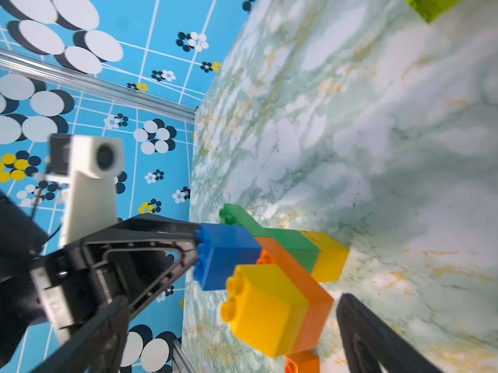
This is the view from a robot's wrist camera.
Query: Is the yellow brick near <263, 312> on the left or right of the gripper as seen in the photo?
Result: right
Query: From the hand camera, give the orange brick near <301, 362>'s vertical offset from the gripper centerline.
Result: 0.135 m down
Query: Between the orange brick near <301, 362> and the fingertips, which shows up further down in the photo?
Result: the orange brick near <301, 362>
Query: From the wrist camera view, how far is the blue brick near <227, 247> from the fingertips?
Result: 0.045 m
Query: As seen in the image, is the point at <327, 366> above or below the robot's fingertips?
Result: below
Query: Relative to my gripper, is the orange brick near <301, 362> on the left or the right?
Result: right
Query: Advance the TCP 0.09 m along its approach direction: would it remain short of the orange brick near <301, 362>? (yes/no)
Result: no
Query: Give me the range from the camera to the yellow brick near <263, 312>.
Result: 0.108 m
